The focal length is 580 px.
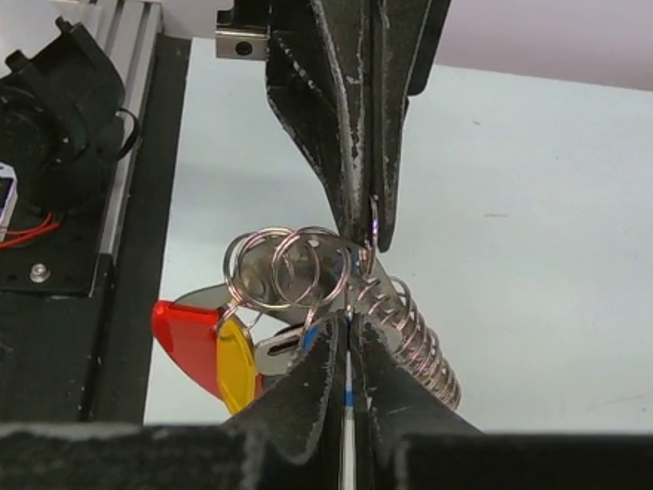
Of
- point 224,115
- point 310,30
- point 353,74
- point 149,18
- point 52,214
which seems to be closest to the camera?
point 353,74

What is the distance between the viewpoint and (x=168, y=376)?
1.399 feet

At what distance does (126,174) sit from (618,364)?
46.9 cm

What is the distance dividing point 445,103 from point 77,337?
0.47 m

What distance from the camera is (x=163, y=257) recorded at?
494 mm

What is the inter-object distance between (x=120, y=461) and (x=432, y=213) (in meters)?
0.55

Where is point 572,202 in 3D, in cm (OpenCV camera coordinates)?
(26.4, -4.6, 61.1)

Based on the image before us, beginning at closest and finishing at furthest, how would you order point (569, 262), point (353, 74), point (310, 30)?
point (353, 74), point (310, 30), point (569, 262)

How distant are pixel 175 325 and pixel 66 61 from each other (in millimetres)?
295

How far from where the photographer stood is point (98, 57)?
43.1 centimetres

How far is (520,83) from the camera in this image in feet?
2.38

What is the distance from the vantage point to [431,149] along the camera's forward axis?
0.63 m

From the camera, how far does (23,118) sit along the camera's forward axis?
0.40 metres

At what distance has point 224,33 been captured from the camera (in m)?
0.21

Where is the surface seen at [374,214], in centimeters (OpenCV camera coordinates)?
(1.4, -0.9, 17.1)

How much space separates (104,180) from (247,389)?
14.30 inches

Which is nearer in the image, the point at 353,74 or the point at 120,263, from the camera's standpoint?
the point at 353,74

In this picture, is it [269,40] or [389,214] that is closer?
[389,214]

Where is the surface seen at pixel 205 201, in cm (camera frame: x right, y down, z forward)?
(-10.9, -4.0, 53.5)

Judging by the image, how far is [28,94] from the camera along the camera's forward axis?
0.39 m

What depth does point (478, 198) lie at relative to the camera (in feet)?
1.94

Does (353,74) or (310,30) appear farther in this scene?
(310,30)

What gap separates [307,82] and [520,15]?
2.059 ft
